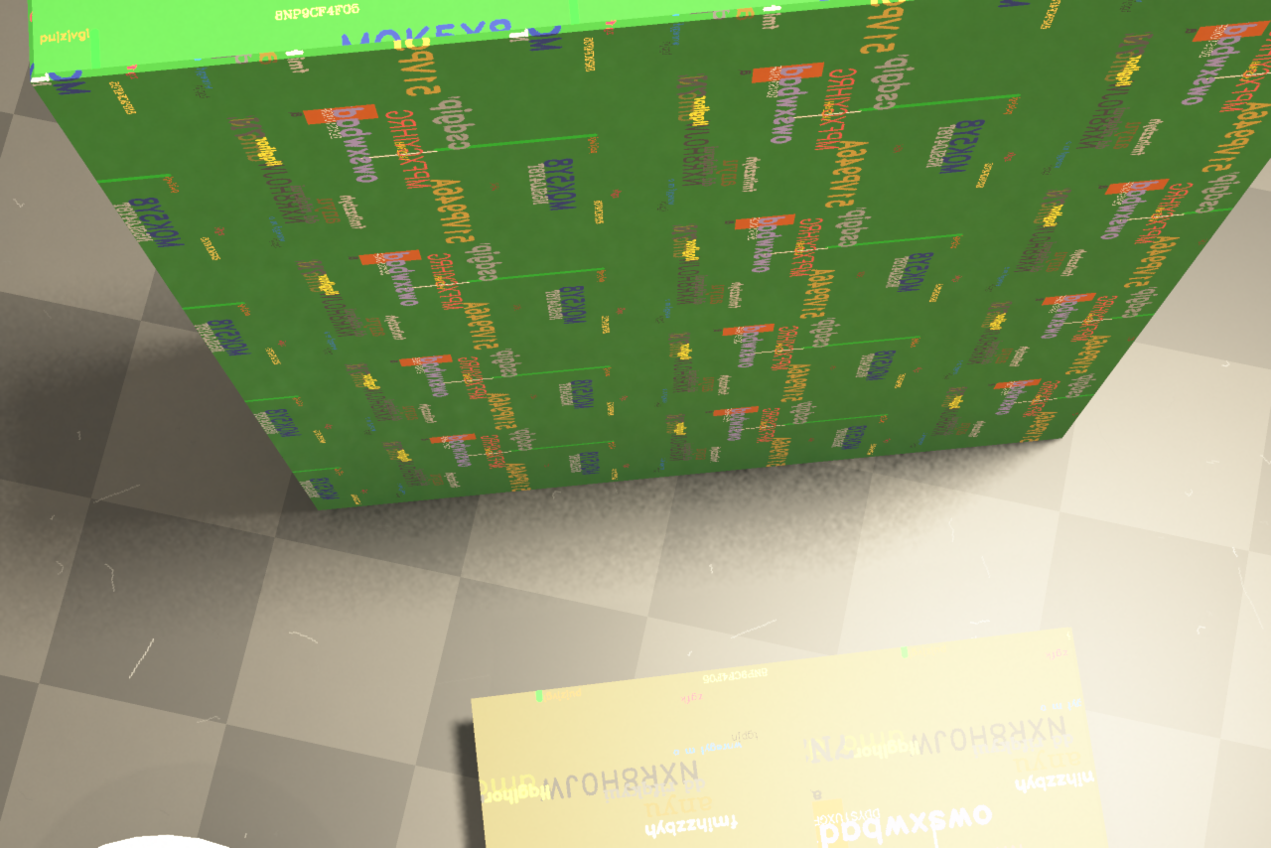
Estimate how far from the lens pixel 825,705 is. Report lengths in m. Round it. Answer: 0.54 metres.
What distance is pixel 458,467 from the camera at, in m? Round it. Answer: 0.55 metres.
From where the camera is, is pixel 41,70 the more distant one compared to pixel 459,382? Answer yes or no. Answer: No.
is pixel 898,185 further away than 0.2 metres from cam
Answer yes or no. Answer: Yes.
Is the camera more than 0.4 metres away from pixel 1047,420? Answer yes or no. Answer: Yes.
Report the depth value at pixel 23,536. Report lengths in m. Round it. Answer: 0.58 metres.
I need the actual distance from pixel 1047,420 to pixel 825,705, not the on-screen one. Report lengths in m. Round it. Answer: 0.09 metres.
